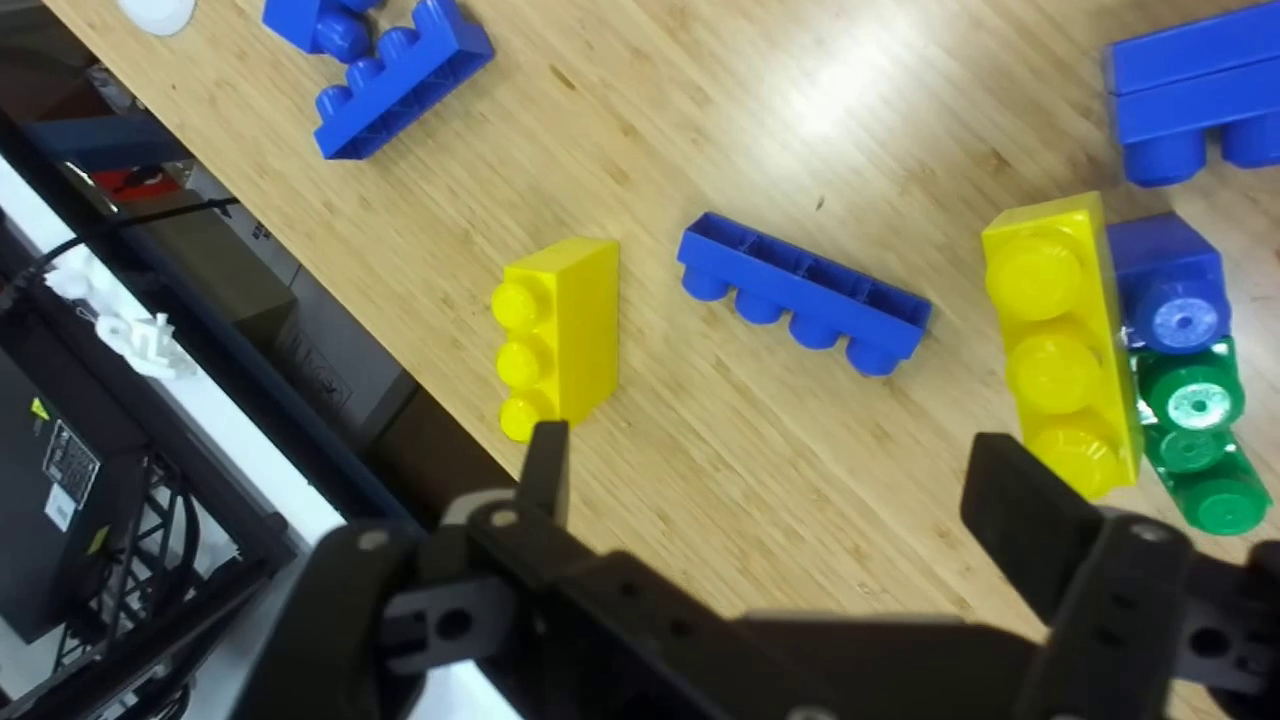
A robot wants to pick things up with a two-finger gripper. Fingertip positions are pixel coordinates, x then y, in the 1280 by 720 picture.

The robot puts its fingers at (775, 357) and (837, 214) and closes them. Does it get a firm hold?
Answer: Yes

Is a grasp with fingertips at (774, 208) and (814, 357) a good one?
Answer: No

